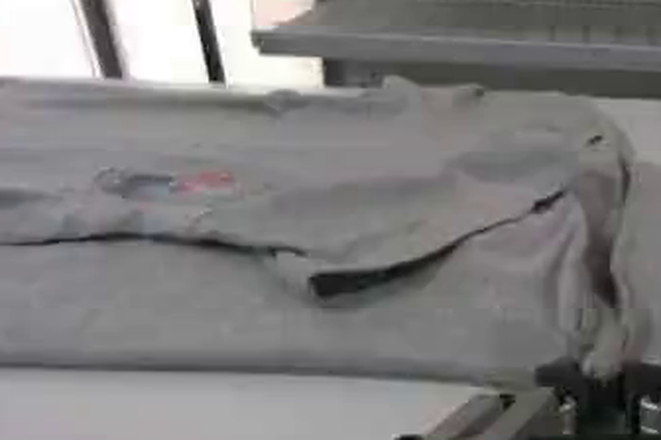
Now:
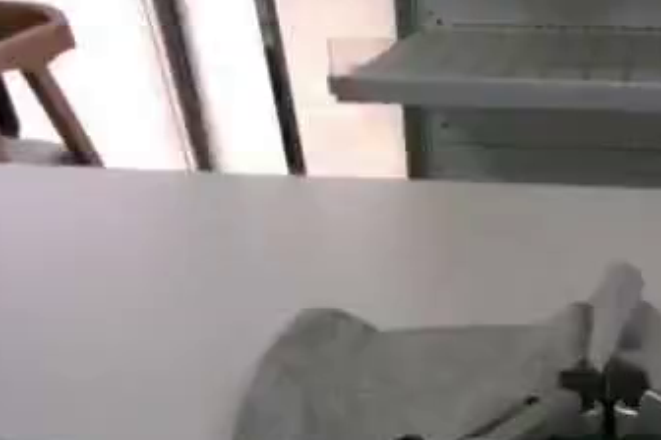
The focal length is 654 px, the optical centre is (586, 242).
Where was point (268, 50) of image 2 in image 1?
[197, 9]
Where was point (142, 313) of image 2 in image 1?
[137, 147]
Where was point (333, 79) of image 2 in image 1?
[255, 33]
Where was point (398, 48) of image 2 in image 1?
[317, 9]
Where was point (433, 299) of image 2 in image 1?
[331, 142]
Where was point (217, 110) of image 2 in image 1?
[140, 71]
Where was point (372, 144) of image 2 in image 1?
hidden
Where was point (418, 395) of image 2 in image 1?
[317, 174]
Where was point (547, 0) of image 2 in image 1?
out of view
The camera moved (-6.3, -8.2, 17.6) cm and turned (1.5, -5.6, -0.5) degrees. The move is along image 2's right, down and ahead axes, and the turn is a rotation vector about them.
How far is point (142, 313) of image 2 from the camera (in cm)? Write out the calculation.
Match in image 1: (137, 147)
Lens distortion: small
Corrected for the turn = (137, 147) rotated by (-1.5, 5.6, 0.5) degrees = (227, 166)
Shift in y = 166 - 313 = -147 px
Pixels from centre = 166 - 242 = -76 px
Depth = (focal length × move down - pixels from centre × move ahead) / shift = (654 × (-8.2) - (-76) × 17.6) / (-147) = (-5362.8 - (-1337.6)) / (-147) = -4025.2 / (-147) = 27.4 cm
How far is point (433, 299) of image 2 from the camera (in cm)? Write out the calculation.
Match in image 1: (331, 142)
Lens distortion: small
Corrected for the turn = (331, 142) rotated by (-1.5, 5.6, 0.5) degrees = (404, 161)
Shift in y = 161 - 299 = -138 px
Pixels from centre = 161 - 242 = -81 px
Depth = (focal length × move down - pixels from centre × move ahead) / shift = (654 × (-8.2) - (-81) × 17.6) / (-138) = (-5362.8 - (-1425.6)) / (-138) = -3937.2 / (-138) = 28.5 cm
